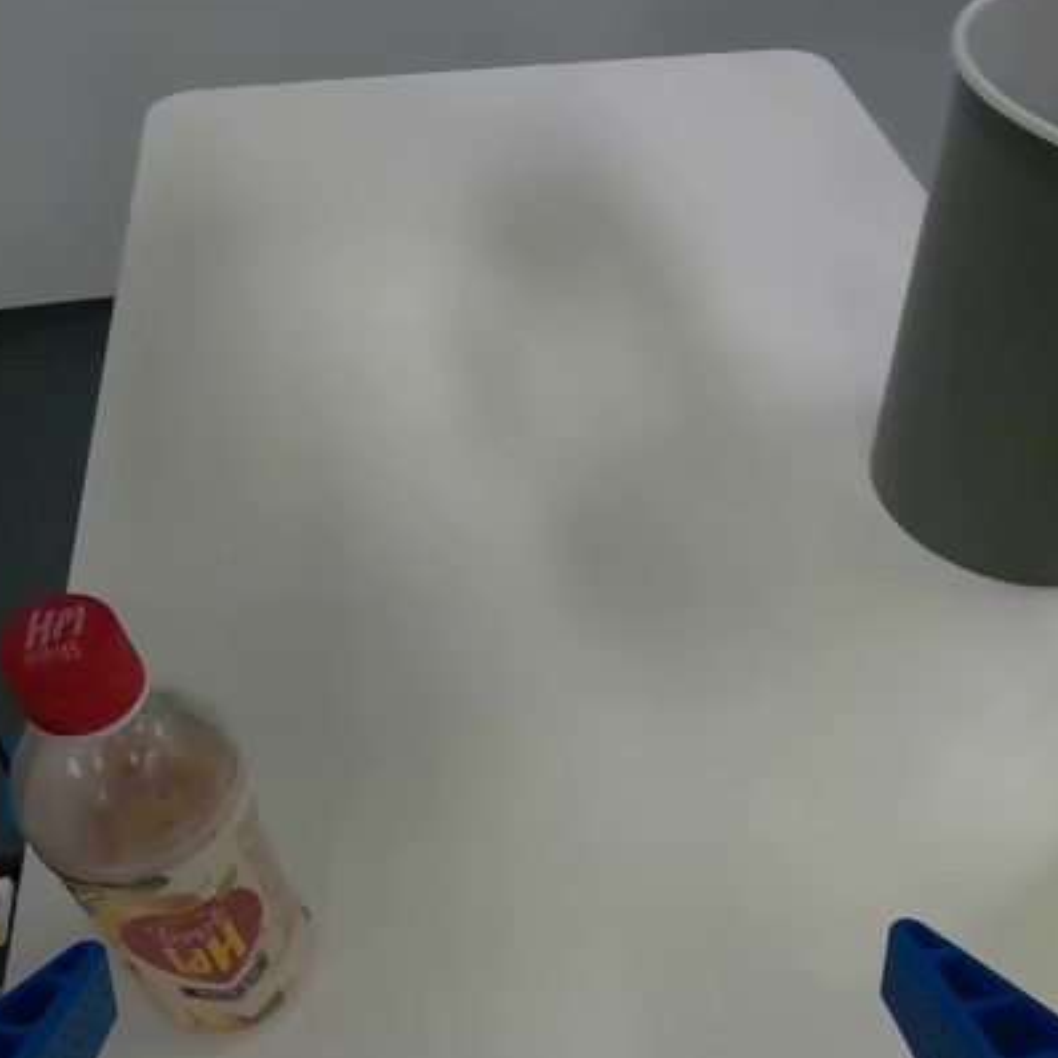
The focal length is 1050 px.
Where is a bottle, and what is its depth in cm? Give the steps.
Location: (153, 835)
Opposite edges: (57, 877), (238, 750)
Size in the image = √((238 - 57)² + (877 - 750)²) = 221 px
Physical size ≈ 6.1 cm
Distance = focal length · physical size / size in the image = 1050 · 6.1 / 221 = 29.0 cm
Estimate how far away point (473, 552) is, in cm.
56.7
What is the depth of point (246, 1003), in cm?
38.3
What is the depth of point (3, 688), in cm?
144.2
